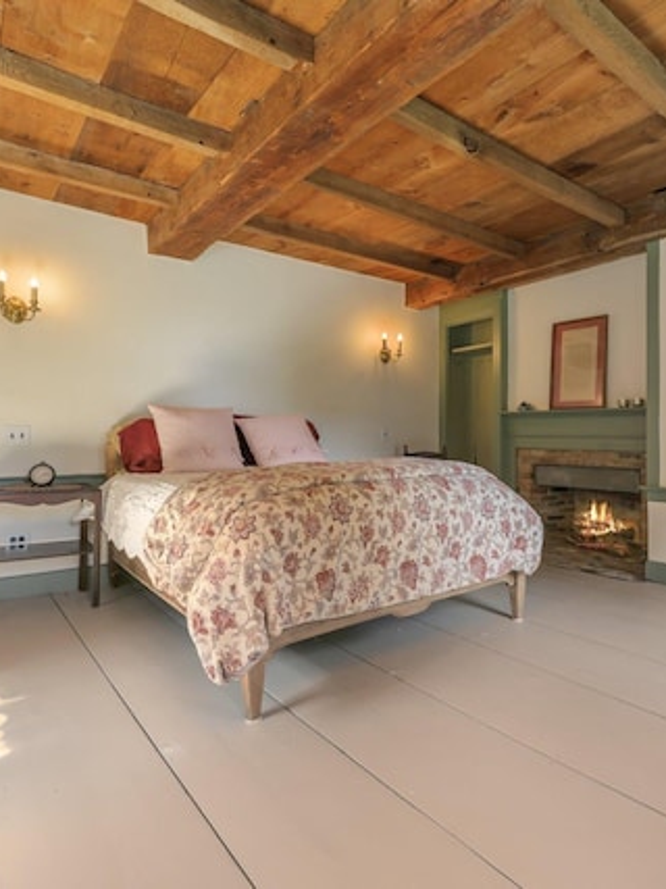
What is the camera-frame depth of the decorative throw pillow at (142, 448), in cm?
343.4
